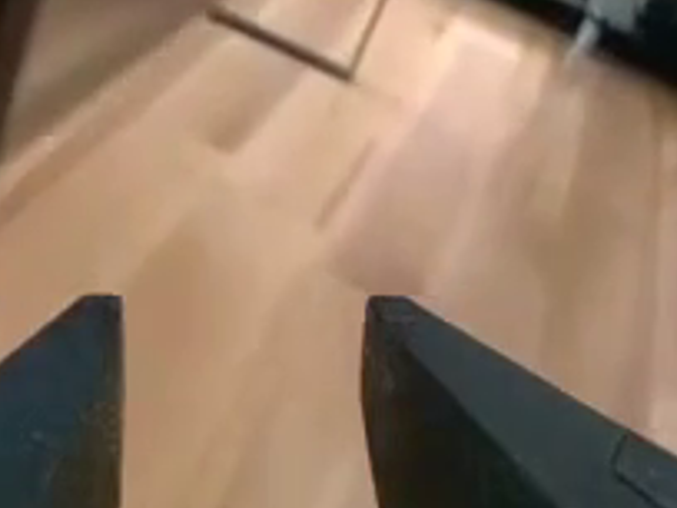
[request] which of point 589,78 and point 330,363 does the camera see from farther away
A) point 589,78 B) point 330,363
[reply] A) point 589,78
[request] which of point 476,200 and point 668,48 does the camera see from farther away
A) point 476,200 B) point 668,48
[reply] B) point 668,48
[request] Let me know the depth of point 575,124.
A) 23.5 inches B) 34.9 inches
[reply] A) 23.5 inches
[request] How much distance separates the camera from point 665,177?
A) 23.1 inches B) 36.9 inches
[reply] A) 23.1 inches
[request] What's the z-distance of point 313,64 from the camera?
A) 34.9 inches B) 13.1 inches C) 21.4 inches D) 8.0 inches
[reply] C) 21.4 inches
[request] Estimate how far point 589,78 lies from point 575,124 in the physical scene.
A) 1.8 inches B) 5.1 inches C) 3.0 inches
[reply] C) 3.0 inches
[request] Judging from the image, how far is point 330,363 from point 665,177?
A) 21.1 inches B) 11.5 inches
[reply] B) 11.5 inches
